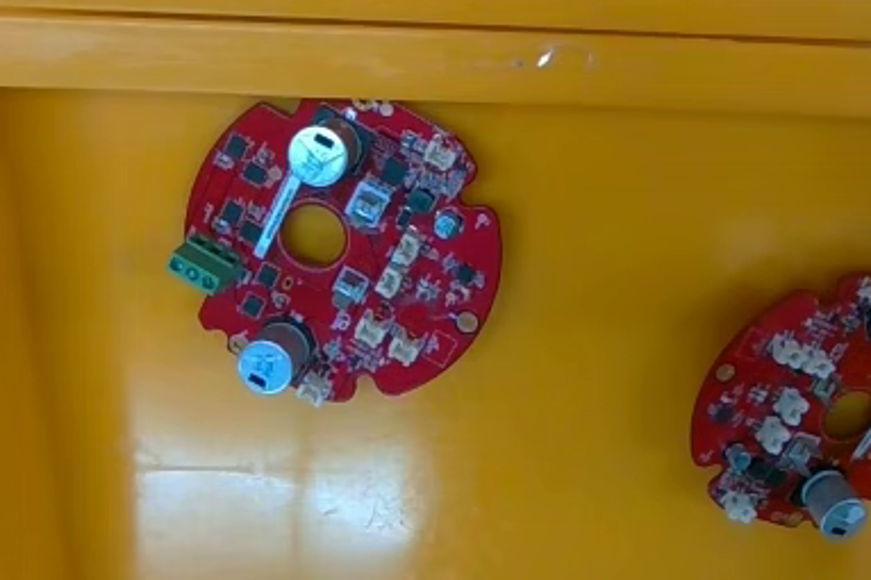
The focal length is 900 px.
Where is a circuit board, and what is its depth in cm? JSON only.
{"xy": [410, 278], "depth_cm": 25.4}
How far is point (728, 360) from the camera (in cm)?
26.6
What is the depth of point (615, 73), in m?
0.19
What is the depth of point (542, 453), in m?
0.29
